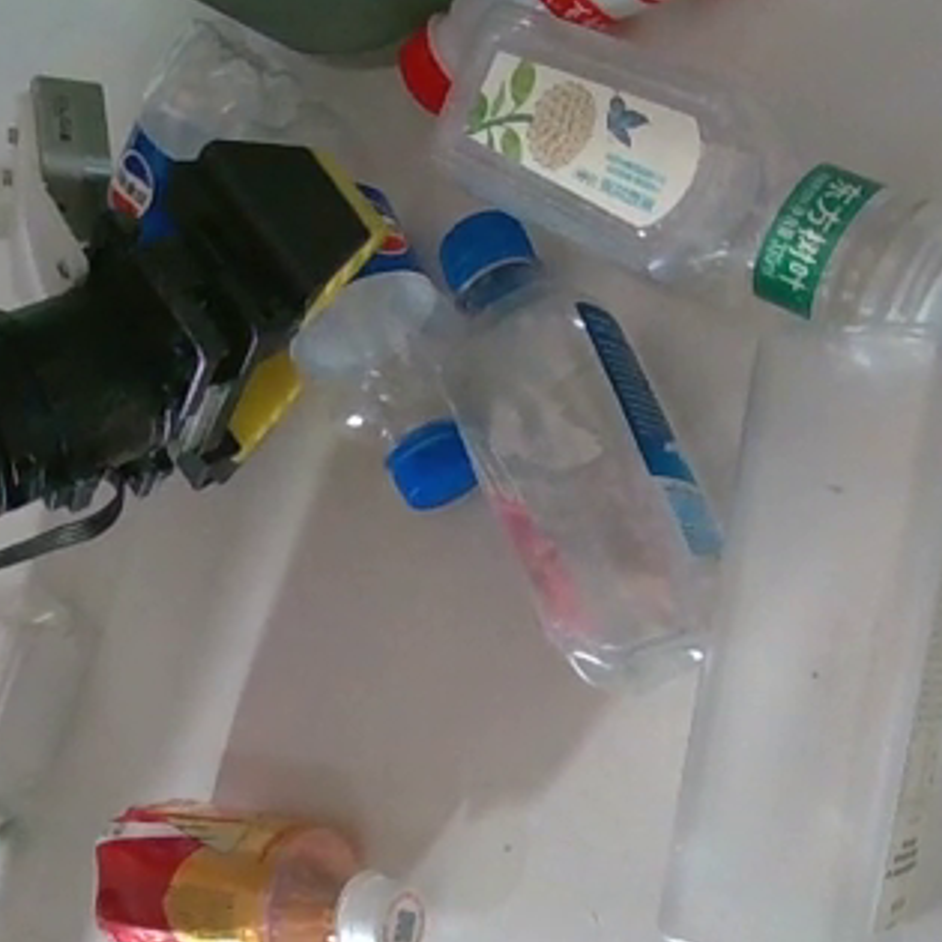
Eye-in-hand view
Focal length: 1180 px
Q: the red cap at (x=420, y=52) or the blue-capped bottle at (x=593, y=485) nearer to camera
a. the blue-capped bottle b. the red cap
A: a
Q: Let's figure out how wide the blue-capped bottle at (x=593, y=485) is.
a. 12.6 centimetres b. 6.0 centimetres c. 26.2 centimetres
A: b
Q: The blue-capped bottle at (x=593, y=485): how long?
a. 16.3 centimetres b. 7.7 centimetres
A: a
